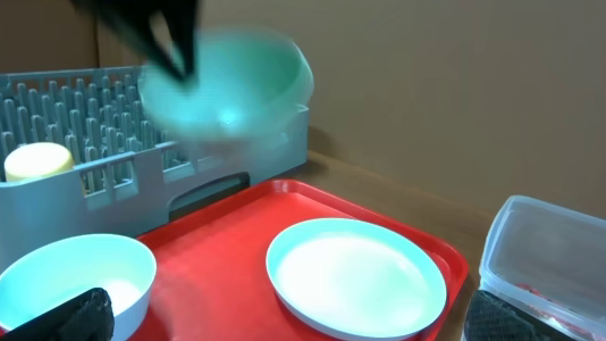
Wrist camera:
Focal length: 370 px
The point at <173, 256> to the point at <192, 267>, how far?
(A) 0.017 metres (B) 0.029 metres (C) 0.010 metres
B
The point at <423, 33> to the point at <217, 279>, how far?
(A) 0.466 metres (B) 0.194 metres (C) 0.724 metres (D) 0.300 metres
A
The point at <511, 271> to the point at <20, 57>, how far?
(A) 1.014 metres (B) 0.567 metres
A
